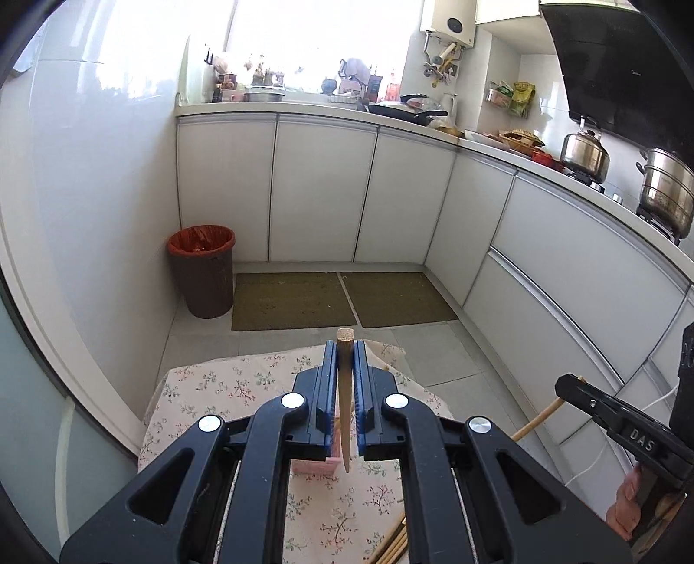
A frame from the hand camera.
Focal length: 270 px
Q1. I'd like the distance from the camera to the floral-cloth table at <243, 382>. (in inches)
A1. Approximately 18.8 inches.

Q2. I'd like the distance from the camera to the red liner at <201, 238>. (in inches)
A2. Approximately 37.5 inches.

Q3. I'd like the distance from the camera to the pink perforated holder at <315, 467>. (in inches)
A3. Approximately 12.9 inches.

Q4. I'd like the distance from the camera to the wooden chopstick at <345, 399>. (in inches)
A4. Approximately 5.3 inches.

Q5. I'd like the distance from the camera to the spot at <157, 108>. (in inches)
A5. Approximately 21.1 inches.

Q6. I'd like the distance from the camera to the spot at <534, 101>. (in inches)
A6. Approximately 39.6 inches.

